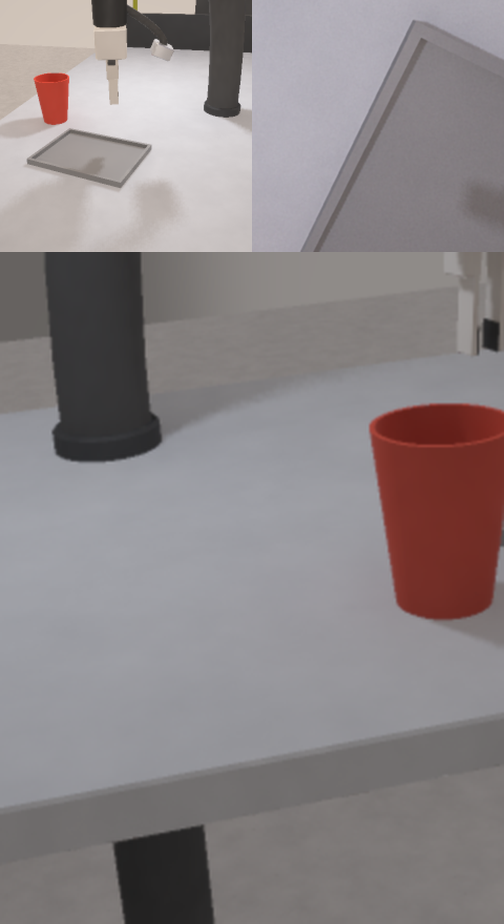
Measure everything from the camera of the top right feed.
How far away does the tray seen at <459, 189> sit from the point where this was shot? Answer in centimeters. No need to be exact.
21 cm
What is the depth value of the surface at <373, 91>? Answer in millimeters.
186 mm
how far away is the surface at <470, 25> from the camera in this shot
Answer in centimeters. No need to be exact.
18 cm
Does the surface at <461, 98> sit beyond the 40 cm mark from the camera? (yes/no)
no
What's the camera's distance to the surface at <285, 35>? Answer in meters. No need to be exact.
0.17 m
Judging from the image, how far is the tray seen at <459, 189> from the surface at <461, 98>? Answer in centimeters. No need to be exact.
6 cm
